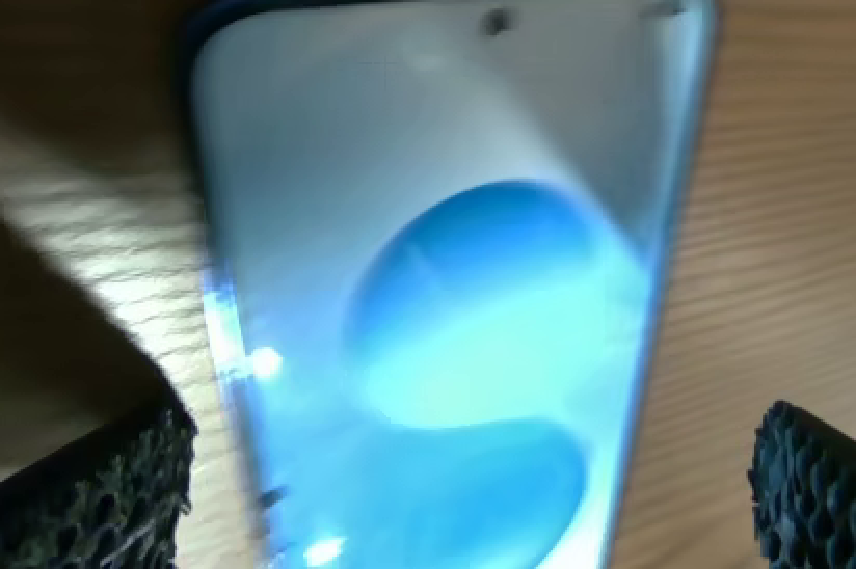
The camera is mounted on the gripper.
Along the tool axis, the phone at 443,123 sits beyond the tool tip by 1.5 cm.
